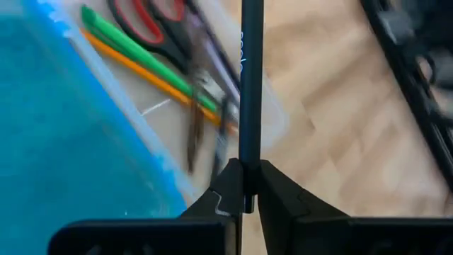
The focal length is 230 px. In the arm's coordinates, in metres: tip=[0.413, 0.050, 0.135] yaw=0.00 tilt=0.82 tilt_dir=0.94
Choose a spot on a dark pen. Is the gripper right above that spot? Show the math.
Dark pen: at (251, 84)
Where the gripper would land: (168, 182)
Error right in the image ≈ -0.014 m (measured parallel to the ground, though from here the point appears right of the landing spot)
Error up in the image ≈ 0.032 m
Image right, in the arm's axes = (cos(yaw), sin(yaw)) = (cos(0.00), sin(0.00)) = (1.000, 0.000)
Image up, in the arm's axes = (-sin(yaw), cos(yaw)) = (0.000, 1.000)
Move = error right × image right + error up × image up = -0.014 × (1.000, 0.000) + 0.032 × (0.000, 1.000) = (-0.014, 0.032) m
Target = tip + move = (0.413, 0.050) + (-0.014, 0.032) = (0.399, 0.082) m
Distance to move = √((-0.014)² + 0.032²) = 0.035 m
Lined up (within 0.02 m)? 0.035 ≥ 0.02, so no
